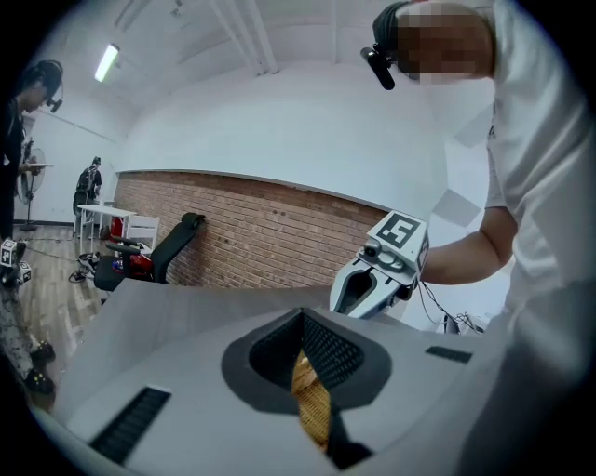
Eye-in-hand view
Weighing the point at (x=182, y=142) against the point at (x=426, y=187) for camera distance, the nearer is the point at (x=426, y=187).
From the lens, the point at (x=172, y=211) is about 51.9 inches away.
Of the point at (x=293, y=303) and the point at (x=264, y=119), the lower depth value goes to the point at (x=293, y=303).
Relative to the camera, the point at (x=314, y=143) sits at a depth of 37.9 inches.
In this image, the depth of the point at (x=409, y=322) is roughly 29.8 inches.
